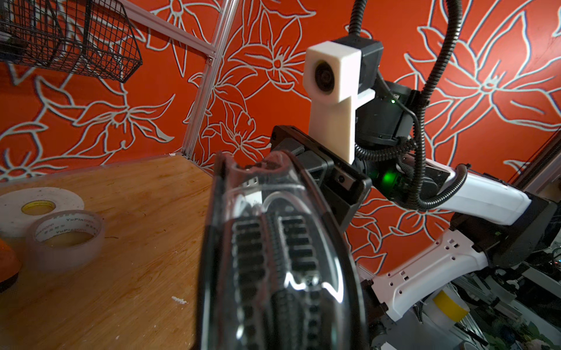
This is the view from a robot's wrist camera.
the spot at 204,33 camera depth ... 668 millimeters
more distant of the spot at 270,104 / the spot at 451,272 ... The spot at 270,104
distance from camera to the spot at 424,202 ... 235 millimeters
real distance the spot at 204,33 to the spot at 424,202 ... 777 millimeters
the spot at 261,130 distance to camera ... 756 millimeters
